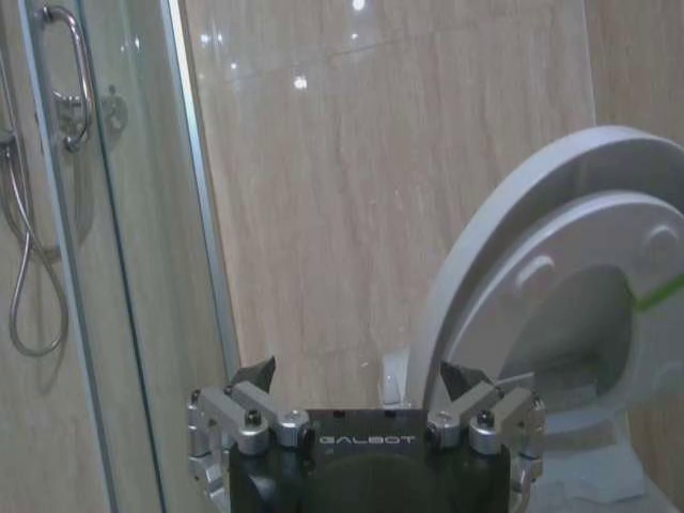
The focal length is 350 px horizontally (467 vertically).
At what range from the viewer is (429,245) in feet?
3.20

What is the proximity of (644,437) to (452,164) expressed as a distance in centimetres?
75.2

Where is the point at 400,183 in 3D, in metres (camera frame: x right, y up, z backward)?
(0.157, 0.163, -0.968)

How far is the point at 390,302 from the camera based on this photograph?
38.43 inches

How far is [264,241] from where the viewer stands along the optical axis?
97.5cm

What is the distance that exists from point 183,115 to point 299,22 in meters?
0.37

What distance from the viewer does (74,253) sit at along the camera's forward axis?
1.758ft

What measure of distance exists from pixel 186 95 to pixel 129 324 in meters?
0.52

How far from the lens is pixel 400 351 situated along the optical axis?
0.96 meters

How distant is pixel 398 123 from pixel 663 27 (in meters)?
0.60

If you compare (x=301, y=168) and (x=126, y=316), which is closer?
(x=126, y=316)

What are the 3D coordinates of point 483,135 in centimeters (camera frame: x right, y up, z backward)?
(39.1, 26.4, -96.6)

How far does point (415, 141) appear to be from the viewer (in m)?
0.96

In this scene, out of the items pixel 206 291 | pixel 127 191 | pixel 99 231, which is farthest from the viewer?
pixel 206 291

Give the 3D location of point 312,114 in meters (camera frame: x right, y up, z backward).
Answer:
(-0.087, 0.305, -0.963)

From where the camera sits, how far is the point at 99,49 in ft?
2.00

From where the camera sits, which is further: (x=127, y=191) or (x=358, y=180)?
(x=358, y=180)

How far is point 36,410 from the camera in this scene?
982mm

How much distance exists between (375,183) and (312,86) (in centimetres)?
26.7

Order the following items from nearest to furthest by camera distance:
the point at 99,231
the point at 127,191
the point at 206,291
1. the point at 99,231
2. the point at 127,191
3. the point at 206,291

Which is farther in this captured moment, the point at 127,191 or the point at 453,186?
the point at 453,186

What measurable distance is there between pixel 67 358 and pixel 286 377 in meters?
0.62

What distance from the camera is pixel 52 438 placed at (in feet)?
3.21
